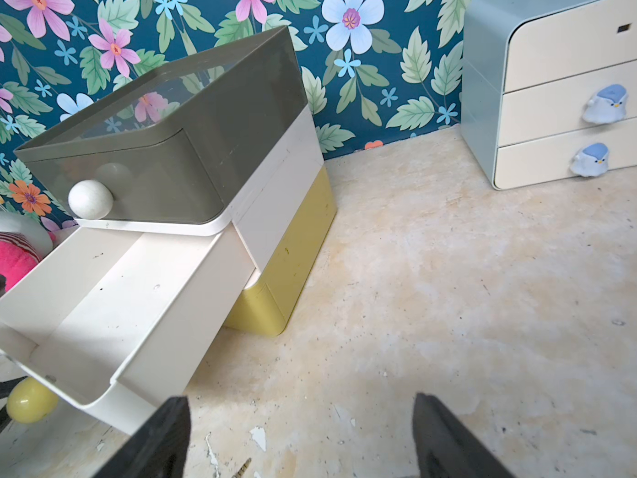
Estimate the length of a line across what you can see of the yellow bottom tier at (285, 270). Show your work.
Real span ~ 19.6 cm
Endpoints: (250, 332), (332, 191)
Span in the image = sqrt((332 - 250)**2 + (332 - 191)**2) = 163 px
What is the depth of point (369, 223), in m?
0.392
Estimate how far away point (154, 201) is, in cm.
22.7
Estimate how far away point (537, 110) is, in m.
0.304
